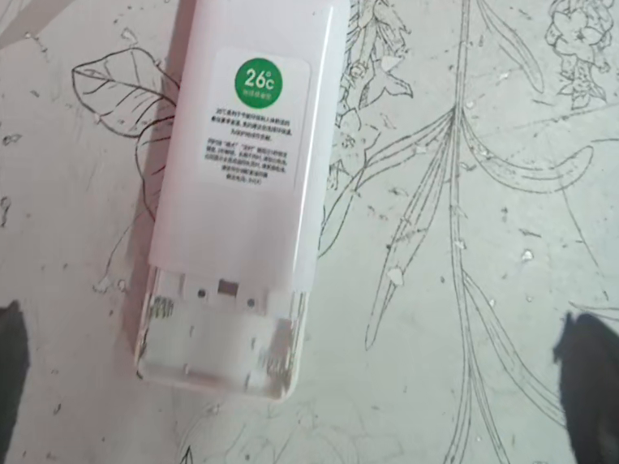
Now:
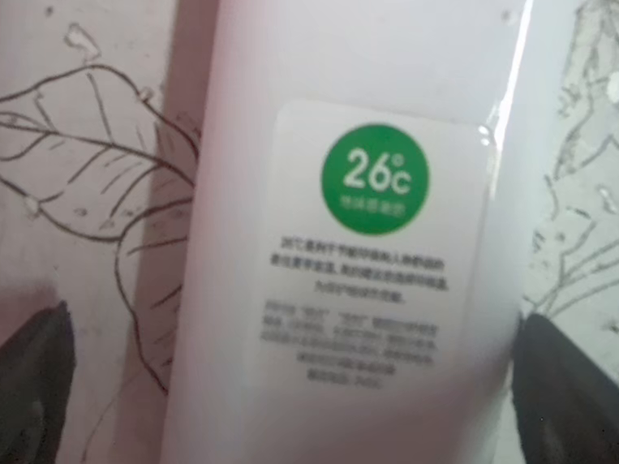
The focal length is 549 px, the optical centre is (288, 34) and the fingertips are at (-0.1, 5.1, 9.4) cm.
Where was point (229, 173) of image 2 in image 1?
[194, 79]
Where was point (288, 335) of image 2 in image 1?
[218, 155]
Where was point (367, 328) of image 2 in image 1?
[254, 153]
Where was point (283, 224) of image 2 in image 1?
[217, 102]
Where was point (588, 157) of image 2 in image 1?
[374, 98]
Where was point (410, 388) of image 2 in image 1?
[274, 184]
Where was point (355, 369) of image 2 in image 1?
[248, 174]
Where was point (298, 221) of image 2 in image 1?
[224, 100]
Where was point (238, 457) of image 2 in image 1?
[191, 218]
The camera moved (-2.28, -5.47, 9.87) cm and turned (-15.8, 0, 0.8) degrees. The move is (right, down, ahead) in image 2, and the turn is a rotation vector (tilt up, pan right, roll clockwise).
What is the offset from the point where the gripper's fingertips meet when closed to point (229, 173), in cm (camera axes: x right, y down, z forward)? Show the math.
Same point in image 1: (194, 79)
Lens distortion: small
Corrected for the turn = (194, 79) rotated by (15.8, 0, -0.8) degrees = (192, -72)
Disparity in y = -72 - 173 = -245 px
Pixels from centre = -72 - 34 = -106 px
Depth = (focal length × move down - pixels from centre × move ahead) / disparity = (549 × (-5.47) - (-106) × 9.87) / (-245) = (-3003.03 - (-1046.22)) / (-245) = -1956.81 / (-245) = 8.0 cm
Right of the camera = (x - centre x) × depth / focal length = (229 - 288) × 8.0 / 549 = -0.9 cm
Down from the camera = (y - centre y) × depth / focal length = (173 - 34) × 8.0 / 549 = 2.0 cm
From the fingertips = (right, down, depth) - fingertips = (-0.9, 2.0, 8.0) - (-0.1, 5.1, 9.4) = (-0.8, -3.1, -1.4) cm
If I closed now, would that point be between the fingertips? no
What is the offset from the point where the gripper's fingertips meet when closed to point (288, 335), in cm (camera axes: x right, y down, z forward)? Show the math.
Same point in image 1: (218, 155)
Lens distortion: small
Corrected for the turn = (218, 155) rotated by (15.8, 0, -0.8) degrees = (220, 3)
Disparity in y = 3 - 335 = -332 px
Pixels from centre = 3 - 34 = -31 px
Depth = (focal length × move down - pixels from centre × move ahead) / disparity = (549 × (-5.47) - (-31) × 9.87) / (-332) = (-3003.03 - (-305.97)) / (-332) = -2697.06 / (-332) = 8.1 cm
Right of the camera ≈ 0.0 cm
Down from the camera ≈ 4.2 cm
From the fingertips = (right, down, depth) - fingertips = (0.0, 4.2, 8.1) - (-0.1, 5.1, 9.4) = (0.1, -0.9, -1.3) cm
If I closed now, would that point be between the fingertips? maybe
